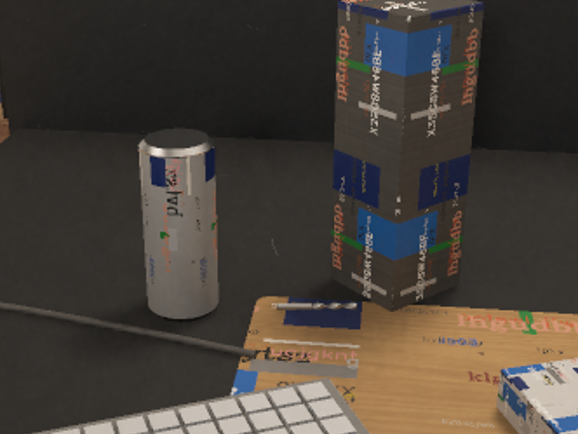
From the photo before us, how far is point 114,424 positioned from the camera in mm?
566

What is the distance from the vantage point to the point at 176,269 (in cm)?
68.6

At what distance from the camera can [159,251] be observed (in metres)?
0.684

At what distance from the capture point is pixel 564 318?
0.719 metres

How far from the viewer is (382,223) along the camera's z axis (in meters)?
0.706

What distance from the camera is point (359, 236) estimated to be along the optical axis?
0.730 meters

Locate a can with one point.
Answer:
[180, 223]

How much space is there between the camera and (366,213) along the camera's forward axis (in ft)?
2.353
